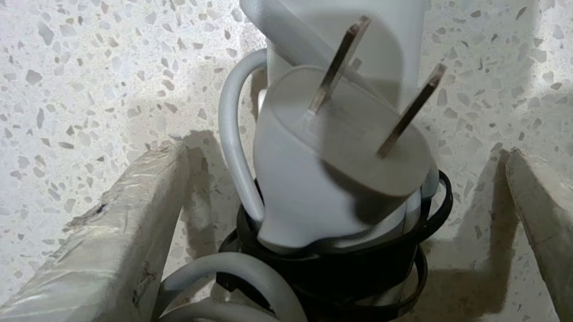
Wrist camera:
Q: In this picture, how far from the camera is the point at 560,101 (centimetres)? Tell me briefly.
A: From where the picture was taken, the point at 560,101 is about 14.0 centimetres away.
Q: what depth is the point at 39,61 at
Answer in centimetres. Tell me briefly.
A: From the lens, the point at 39,61 is about 16.0 centimetres away.
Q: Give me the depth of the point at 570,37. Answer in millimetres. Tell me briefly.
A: The depth of the point at 570,37 is 136 millimetres.
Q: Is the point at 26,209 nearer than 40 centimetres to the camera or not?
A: Yes
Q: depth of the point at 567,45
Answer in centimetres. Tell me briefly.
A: From where the picture was taken, the point at 567,45 is about 13.6 centimetres away.
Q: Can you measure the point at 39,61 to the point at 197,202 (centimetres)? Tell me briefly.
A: Between the point at 39,61 and the point at 197,202, the distance is 7.5 centimetres.
